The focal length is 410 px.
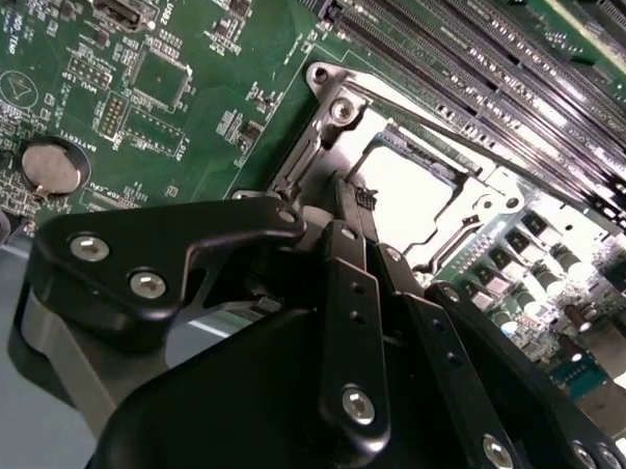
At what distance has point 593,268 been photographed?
0.189 metres

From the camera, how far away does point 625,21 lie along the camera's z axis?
0.407 feet

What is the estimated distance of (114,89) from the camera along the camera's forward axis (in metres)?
0.140

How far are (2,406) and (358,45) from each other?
9.57 inches

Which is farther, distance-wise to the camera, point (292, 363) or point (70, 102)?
point (70, 102)

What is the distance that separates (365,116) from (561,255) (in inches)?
4.55

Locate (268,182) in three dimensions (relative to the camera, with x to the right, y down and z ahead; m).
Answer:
(-0.017, -0.020, 0.160)

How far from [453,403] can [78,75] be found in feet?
0.486

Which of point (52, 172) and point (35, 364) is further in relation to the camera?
point (52, 172)

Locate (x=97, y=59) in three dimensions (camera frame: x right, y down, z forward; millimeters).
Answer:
(-72, -58, 134)

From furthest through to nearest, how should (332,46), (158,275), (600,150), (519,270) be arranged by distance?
(519,270)
(600,150)
(332,46)
(158,275)

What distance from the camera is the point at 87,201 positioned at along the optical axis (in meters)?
0.162

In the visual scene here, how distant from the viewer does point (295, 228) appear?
4.44 inches

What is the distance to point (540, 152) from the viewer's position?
155 mm

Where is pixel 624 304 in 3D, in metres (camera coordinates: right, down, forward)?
(0.155, 0.035, 0.202)

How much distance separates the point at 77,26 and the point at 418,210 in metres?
0.134

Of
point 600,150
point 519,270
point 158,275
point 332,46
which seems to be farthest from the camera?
point 519,270

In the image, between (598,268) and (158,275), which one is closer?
(158,275)

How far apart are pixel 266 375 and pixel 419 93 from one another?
0.112 m

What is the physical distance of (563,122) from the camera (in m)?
0.148

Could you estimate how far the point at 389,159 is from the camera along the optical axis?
148 mm

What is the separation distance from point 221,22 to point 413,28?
61 mm

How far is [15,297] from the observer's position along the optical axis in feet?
0.499
